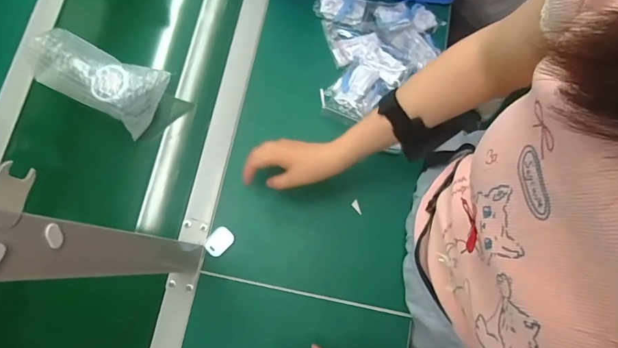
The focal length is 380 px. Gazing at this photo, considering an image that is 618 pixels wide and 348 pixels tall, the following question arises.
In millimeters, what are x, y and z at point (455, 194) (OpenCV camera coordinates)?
(128, 18, 337)

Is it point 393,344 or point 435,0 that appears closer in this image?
point 393,344

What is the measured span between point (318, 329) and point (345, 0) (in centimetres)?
50.0

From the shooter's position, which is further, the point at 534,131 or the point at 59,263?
the point at 59,263

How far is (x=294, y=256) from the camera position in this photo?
536 mm

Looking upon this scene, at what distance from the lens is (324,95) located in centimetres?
59.1

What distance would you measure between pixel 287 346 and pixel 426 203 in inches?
10.79

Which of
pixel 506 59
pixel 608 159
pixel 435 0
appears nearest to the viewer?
pixel 608 159

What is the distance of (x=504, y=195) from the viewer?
223 millimetres

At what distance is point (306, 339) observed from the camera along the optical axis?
1.722ft

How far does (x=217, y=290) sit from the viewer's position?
1.754 ft

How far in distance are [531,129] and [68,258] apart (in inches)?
11.60

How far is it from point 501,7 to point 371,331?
0.935m

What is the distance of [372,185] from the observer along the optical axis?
1.851 ft

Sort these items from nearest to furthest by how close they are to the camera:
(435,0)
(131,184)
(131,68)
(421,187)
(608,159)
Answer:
1. (608,159)
2. (421,187)
3. (131,68)
4. (435,0)
5. (131,184)

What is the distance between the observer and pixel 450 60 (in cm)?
37.5

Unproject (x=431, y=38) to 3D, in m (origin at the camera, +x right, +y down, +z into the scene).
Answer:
(0.191, -0.212, 0.598)

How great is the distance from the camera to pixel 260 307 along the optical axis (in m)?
0.532

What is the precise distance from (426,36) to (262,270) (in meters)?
0.433

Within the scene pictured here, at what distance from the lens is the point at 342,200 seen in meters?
0.558

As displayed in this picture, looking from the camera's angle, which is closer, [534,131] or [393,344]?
[534,131]

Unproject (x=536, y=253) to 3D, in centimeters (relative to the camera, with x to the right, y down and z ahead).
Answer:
(11.9, 4.1, 20.1)

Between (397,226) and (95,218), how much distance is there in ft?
2.063
